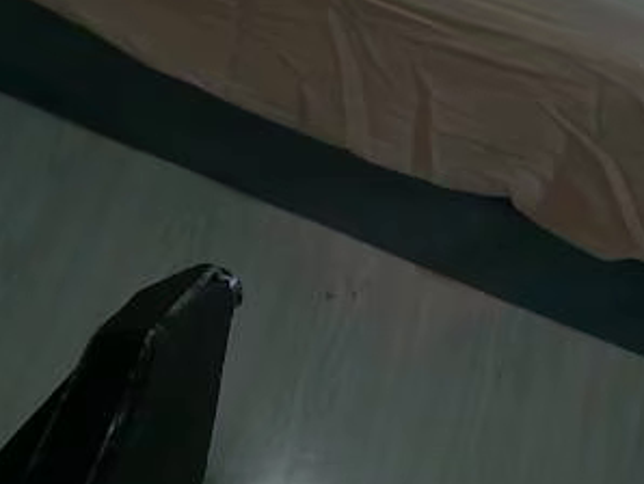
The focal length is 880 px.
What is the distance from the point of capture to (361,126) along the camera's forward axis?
0.64m

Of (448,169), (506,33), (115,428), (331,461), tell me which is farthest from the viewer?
(331,461)

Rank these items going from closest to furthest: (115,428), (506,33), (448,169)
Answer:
(115,428)
(506,33)
(448,169)

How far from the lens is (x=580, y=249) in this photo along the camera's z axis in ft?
2.44

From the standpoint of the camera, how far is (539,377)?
89.3 cm

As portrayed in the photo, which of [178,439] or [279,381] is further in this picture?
[279,381]

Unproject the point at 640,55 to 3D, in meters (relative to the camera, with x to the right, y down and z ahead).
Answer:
(0.194, -0.115, 0.514)

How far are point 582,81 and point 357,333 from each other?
0.39 metres

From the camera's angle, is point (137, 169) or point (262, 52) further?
point (137, 169)

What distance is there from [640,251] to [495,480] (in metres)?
0.30

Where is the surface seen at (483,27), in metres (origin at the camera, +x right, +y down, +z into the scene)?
(0.098, -0.132, 0.525)

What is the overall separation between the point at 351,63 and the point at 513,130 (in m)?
0.12

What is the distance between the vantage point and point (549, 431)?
88.1 centimetres

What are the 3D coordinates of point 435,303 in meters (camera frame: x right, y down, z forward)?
(0.114, 0.061, 0.881)

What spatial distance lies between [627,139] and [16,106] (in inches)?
20.87

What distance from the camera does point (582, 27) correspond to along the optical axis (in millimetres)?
511

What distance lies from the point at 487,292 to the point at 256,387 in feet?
0.85

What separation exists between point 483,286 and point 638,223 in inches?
10.28

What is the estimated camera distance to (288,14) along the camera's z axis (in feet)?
1.84

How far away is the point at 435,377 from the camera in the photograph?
33.78 inches

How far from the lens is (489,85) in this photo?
56.6 centimetres

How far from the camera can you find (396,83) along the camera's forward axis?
59.1cm

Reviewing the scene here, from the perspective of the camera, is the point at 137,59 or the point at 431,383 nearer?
the point at 137,59
